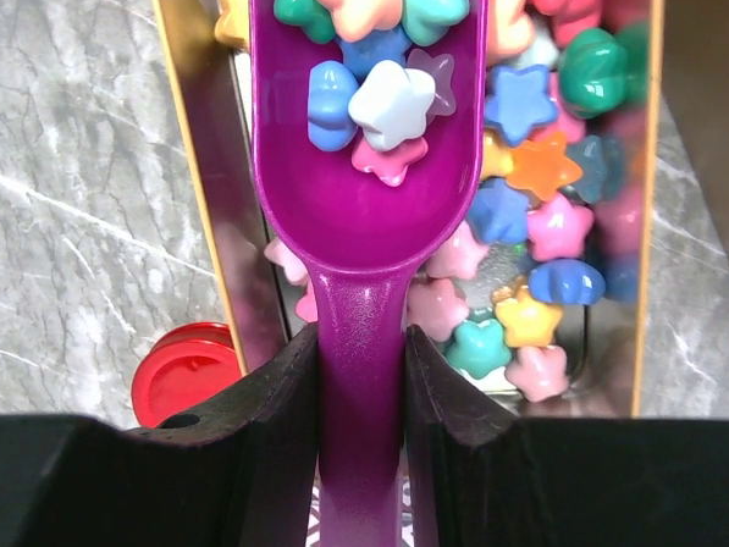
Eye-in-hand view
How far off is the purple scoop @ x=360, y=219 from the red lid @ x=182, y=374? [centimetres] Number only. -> 10.5
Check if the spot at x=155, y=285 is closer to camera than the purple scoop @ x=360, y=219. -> no
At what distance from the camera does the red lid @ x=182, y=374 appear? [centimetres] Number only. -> 19.2
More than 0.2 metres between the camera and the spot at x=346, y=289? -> no
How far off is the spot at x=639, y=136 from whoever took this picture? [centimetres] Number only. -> 12.0
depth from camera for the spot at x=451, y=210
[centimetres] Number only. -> 12.1
